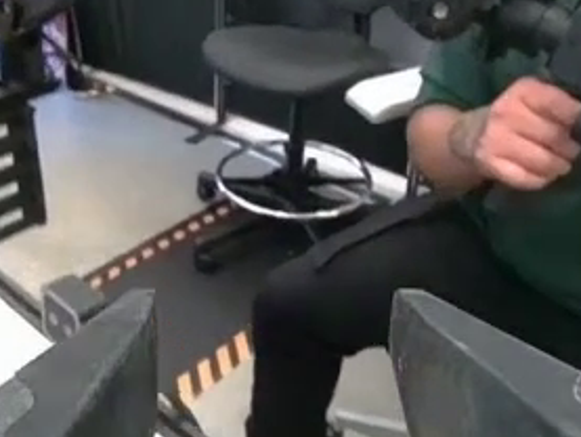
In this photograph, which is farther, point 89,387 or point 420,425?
point 420,425

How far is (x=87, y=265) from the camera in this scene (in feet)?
6.243

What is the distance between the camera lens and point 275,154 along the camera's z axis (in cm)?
236.4

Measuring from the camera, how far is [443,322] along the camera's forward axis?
0.311 feet

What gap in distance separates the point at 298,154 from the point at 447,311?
2016 mm

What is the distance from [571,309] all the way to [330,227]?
47.91 inches

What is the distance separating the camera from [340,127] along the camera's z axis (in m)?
2.393

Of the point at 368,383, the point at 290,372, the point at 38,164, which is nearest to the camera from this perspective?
the point at 38,164

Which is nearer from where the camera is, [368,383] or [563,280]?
[563,280]

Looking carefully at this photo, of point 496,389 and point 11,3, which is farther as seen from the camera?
point 11,3

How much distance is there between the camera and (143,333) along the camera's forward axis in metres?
0.089

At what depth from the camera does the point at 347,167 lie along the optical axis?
2.262 m

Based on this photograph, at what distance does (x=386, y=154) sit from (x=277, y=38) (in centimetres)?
66.3

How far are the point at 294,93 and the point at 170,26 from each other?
1.275m

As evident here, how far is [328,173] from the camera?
2.232 metres

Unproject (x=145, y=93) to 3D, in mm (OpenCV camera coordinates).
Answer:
(-636, -544, 2899)

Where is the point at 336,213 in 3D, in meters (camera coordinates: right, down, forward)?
(0.121, -0.016, 1.935)

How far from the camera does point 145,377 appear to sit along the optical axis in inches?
3.59

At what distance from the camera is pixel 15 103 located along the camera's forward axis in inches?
32.16

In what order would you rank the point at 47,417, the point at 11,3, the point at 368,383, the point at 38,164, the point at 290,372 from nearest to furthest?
the point at 47,417 < the point at 11,3 < the point at 38,164 < the point at 290,372 < the point at 368,383

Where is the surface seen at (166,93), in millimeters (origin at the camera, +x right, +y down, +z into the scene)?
(-539, -537, 2874)

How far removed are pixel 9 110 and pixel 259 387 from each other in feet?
1.817

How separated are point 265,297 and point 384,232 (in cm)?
19.2
